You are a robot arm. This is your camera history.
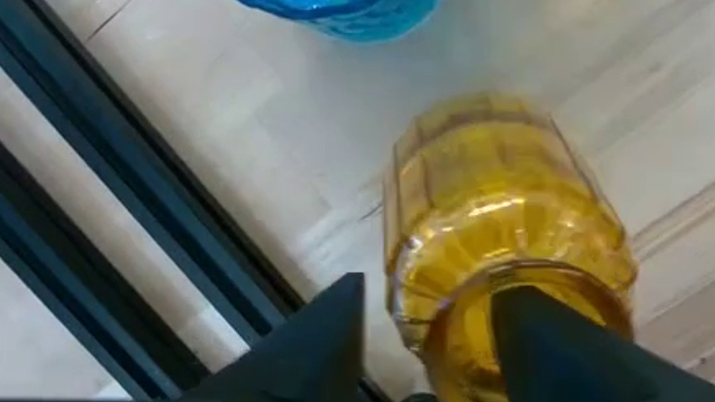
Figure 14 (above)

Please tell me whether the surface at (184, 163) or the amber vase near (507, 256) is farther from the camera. The surface at (184, 163)
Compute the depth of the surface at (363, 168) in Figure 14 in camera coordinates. About 20.0 cm
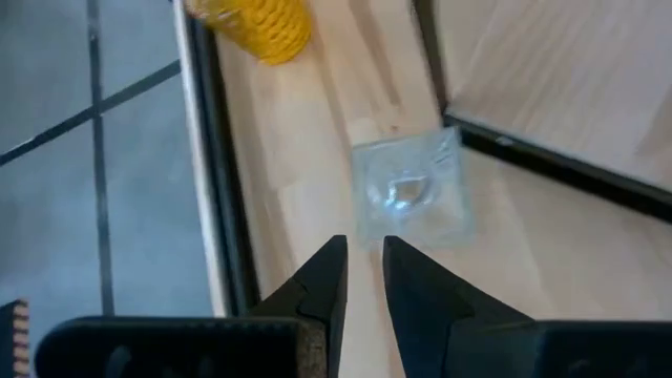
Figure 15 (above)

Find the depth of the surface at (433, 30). About 12.1 cm
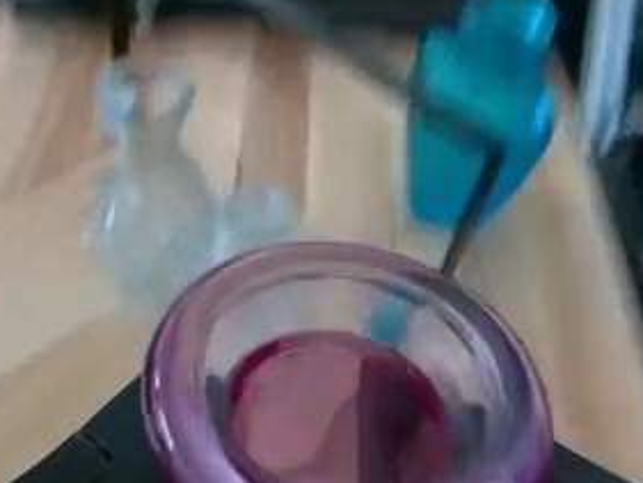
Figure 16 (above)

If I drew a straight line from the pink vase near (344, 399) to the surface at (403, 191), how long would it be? About 40.1 cm
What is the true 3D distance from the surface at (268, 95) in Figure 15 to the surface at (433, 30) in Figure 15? About 19.1 cm
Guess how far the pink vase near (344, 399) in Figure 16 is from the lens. About 7.4 cm
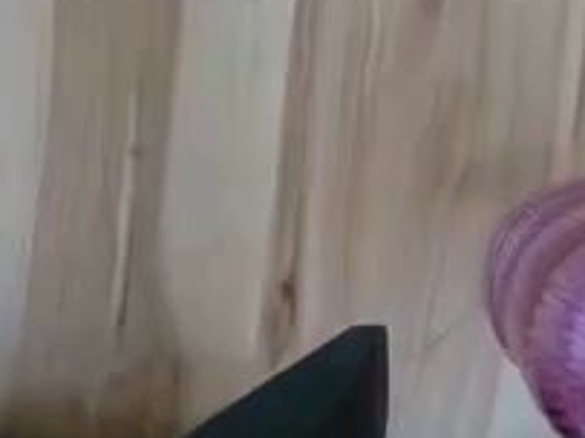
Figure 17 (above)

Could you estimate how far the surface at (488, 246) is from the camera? About 28.5 cm
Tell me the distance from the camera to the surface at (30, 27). About 29.2 cm
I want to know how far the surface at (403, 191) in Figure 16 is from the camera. About 47.0 cm
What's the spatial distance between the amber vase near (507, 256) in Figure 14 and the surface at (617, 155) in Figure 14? About 10.8 cm
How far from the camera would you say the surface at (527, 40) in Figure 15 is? About 17.7 cm
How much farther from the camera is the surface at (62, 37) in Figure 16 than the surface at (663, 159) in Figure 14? 34.9 cm
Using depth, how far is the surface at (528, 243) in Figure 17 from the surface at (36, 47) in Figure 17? About 15.4 cm
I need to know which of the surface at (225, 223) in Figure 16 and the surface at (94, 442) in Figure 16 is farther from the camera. The surface at (225, 223) in Figure 16
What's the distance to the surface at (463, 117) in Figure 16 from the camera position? About 38.1 cm
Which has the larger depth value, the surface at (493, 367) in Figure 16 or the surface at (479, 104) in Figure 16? The surface at (479, 104) in Figure 16
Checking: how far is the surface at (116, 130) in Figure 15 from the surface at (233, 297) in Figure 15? About 176.6 cm
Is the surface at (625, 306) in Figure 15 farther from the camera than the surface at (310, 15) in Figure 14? Yes
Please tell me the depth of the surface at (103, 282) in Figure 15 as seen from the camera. About 149.3 cm
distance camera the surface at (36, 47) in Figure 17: About 29.3 cm
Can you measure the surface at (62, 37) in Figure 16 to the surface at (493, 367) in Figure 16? About 53.1 cm
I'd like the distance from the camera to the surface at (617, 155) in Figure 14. About 18.5 cm
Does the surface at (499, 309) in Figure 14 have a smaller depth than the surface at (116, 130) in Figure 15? Yes
